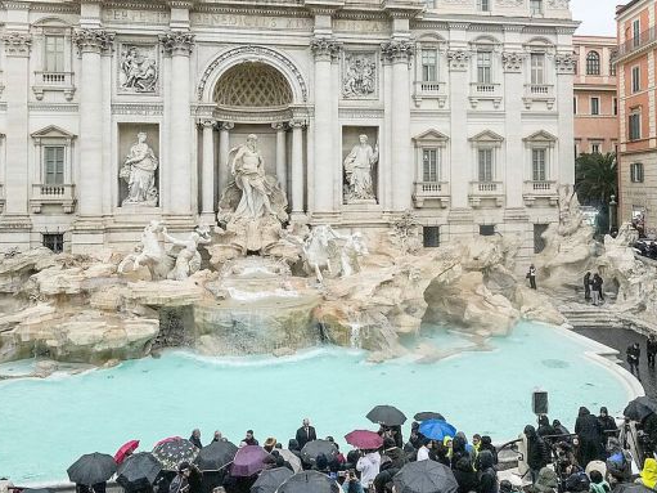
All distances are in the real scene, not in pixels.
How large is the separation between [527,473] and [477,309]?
993 cm

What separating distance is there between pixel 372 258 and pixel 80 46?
14.6 metres

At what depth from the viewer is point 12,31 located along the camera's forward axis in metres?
21.3

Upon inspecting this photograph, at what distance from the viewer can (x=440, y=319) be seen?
19943 millimetres

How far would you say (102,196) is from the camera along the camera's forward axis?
73.4 ft

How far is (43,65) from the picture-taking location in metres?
21.8

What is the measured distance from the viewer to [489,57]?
27245 millimetres

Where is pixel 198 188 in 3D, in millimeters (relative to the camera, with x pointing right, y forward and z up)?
(-5785, 23915, 2564)

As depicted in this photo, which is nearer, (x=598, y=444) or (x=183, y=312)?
(x=598, y=444)

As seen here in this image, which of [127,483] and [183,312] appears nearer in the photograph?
[127,483]

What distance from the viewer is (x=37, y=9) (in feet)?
70.5

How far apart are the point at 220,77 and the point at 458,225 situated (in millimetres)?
12923

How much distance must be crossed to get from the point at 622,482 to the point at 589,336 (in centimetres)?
1248

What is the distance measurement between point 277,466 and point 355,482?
101 cm

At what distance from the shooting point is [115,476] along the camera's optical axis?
9468mm

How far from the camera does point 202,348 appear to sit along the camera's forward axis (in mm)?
16170

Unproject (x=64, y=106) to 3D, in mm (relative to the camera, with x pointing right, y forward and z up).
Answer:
(-11149, 22118, 5905)

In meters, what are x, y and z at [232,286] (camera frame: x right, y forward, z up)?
(-3.26, 18.29, -1.29)

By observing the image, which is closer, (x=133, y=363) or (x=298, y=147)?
(x=133, y=363)

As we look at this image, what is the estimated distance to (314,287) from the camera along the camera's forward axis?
18.8m

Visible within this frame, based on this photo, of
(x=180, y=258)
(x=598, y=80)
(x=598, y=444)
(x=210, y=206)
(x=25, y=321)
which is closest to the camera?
(x=598, y=444)

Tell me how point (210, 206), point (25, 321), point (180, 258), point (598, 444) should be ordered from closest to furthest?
point (598, 444) → point (25, 321) → point (180, 258) → point (210, 206)

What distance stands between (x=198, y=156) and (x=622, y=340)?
17129mm
